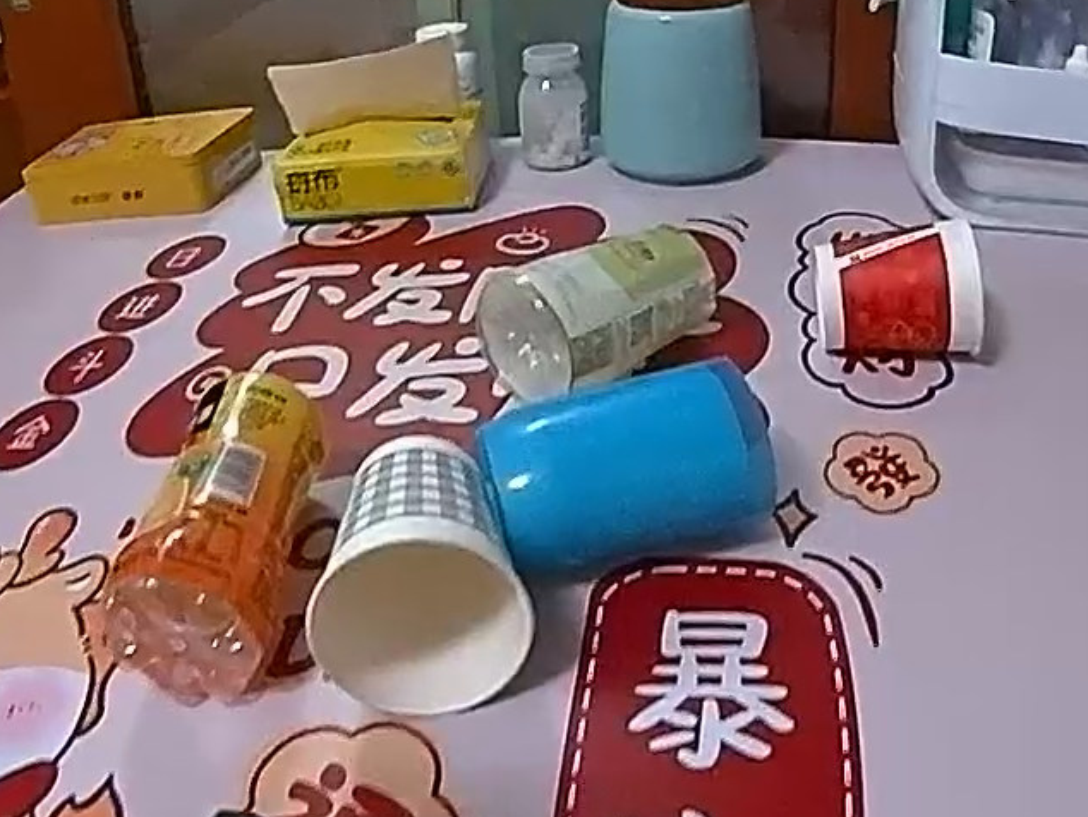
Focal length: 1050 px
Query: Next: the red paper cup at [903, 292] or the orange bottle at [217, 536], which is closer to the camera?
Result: orange bottle
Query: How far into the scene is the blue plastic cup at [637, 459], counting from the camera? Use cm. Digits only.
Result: 37.4
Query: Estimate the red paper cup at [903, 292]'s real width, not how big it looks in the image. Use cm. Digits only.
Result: 8.0
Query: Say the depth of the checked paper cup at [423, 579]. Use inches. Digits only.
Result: 12.8
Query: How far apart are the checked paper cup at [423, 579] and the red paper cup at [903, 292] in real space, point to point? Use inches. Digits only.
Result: 10.7
